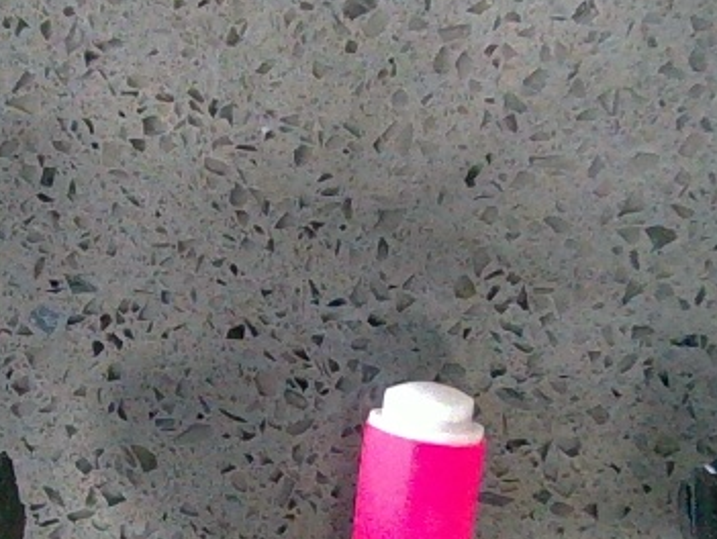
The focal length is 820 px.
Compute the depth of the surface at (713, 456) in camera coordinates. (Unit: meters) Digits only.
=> 0.115
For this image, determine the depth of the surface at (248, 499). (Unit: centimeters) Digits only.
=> 11.2
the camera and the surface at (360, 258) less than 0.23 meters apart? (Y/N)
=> Y
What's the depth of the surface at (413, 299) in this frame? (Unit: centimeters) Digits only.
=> 11.3
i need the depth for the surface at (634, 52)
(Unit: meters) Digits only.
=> 0.114
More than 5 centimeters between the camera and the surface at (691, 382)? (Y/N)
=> Y
